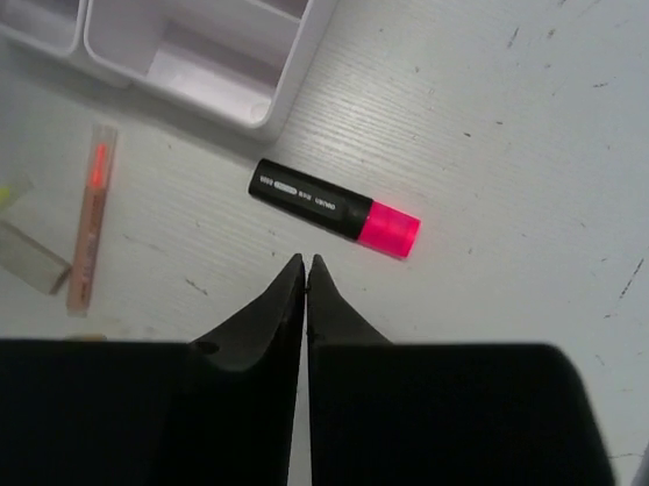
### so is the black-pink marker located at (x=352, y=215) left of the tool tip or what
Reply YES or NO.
NO.

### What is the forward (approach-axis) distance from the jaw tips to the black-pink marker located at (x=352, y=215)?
9.0 centimeters from the fingertips.

